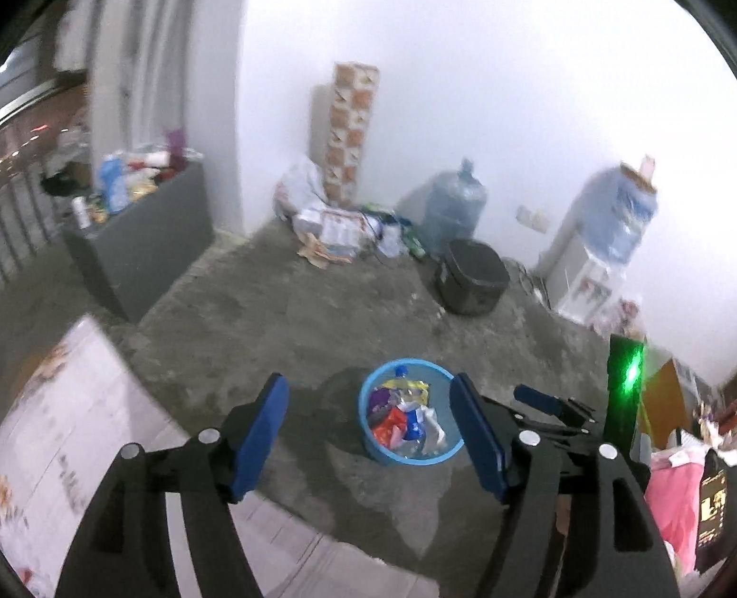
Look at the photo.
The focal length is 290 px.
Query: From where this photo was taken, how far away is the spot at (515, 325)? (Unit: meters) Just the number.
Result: 1.103
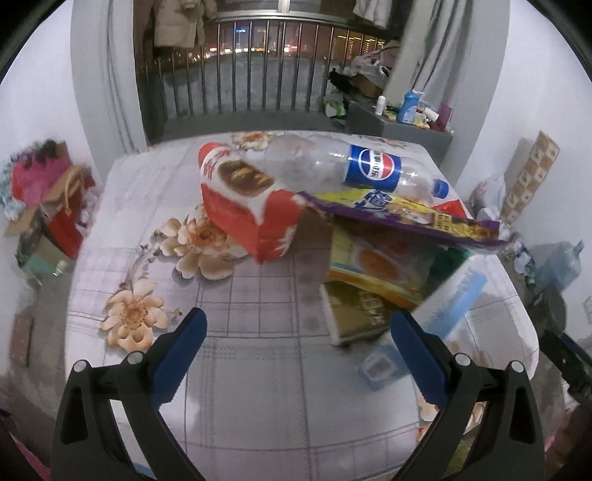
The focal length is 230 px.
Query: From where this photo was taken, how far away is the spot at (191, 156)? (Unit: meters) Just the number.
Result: 0.378
